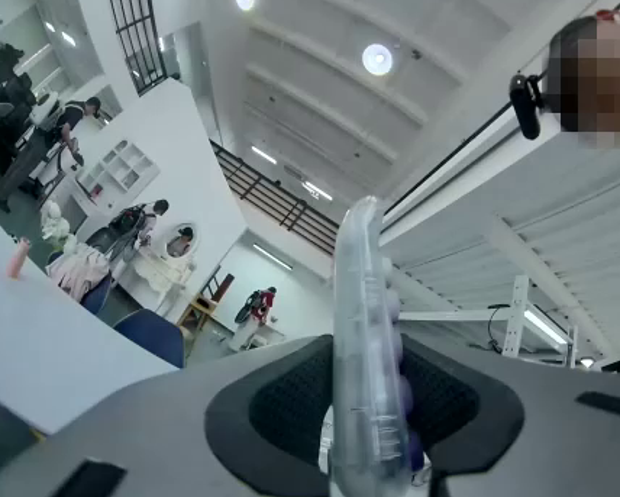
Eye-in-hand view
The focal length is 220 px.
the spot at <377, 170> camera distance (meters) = 6.23
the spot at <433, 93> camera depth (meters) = 3.51
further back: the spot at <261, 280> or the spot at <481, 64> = spot at <261, 280>
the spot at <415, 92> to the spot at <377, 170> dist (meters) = 2.69
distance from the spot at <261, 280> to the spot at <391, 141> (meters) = 5.02
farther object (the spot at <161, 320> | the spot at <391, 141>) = spot at <391, 141>
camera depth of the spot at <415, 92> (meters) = 3.76
